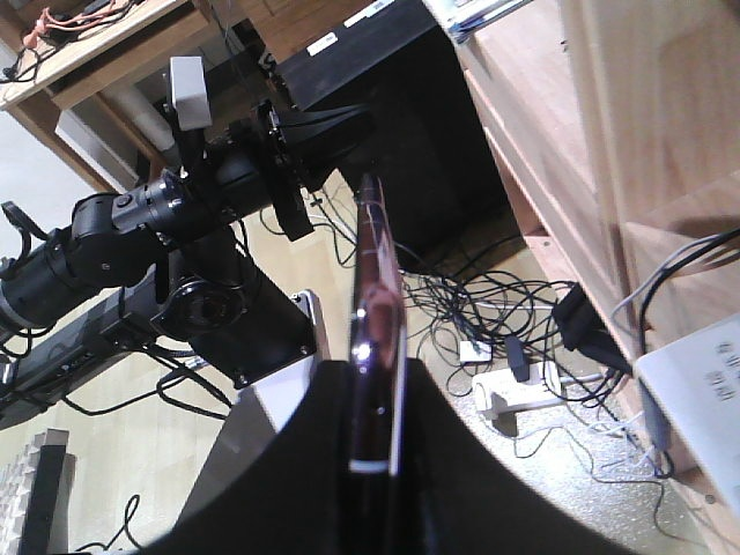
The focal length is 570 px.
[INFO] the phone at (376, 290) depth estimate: 0.106 m
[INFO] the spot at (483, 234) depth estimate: 1.556 m
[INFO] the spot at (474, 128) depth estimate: 1.372 m
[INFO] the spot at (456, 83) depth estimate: 1.280 m
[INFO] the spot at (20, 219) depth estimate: 0.466 m
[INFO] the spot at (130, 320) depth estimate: 0.529 m
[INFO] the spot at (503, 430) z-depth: 1.233 m
